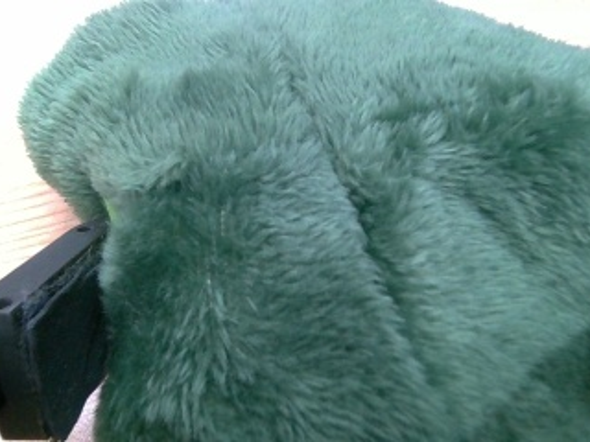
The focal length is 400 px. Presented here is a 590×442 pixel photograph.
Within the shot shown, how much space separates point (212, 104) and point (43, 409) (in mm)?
54

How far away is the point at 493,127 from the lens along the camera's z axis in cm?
6.2

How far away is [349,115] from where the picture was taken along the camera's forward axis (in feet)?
0.207

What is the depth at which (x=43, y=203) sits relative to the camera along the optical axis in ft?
0.370

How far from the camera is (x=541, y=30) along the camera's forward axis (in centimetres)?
17.8

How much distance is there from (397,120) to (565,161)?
0.086 feet

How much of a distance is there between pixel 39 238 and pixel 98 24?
60 mm

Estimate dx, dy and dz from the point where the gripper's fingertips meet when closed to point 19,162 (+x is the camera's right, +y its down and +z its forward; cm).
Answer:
(-9.3, -1.9, 0.7)

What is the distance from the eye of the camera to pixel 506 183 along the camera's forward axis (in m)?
0.061

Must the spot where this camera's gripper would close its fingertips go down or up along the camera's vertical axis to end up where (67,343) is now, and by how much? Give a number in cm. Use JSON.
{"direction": "down", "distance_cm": 1.9}

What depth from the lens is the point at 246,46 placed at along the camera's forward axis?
0.071 metres

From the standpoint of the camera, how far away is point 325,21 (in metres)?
0.075

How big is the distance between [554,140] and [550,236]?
15 millimetres

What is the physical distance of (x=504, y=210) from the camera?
0.061 metres

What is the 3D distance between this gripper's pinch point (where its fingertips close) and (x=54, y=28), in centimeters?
13.0

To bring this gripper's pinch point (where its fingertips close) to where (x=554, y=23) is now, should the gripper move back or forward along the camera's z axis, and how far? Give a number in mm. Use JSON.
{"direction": "forward", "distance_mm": 70}

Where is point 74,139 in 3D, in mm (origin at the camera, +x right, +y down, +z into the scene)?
(-39, -15, 71)

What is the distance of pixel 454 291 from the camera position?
5.7cm

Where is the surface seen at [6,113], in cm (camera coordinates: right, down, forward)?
(-9.2, -3.4, 12.7)

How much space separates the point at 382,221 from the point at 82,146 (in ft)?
0.174

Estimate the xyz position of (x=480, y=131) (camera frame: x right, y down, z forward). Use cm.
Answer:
(2.9, -1.4, 6.2)

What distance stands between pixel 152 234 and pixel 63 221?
67mm
